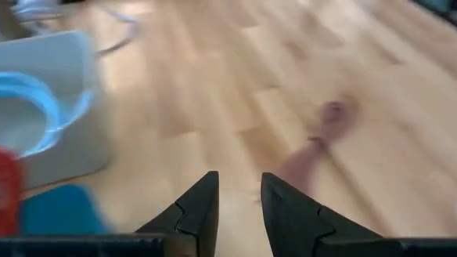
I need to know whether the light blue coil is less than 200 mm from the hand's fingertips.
no
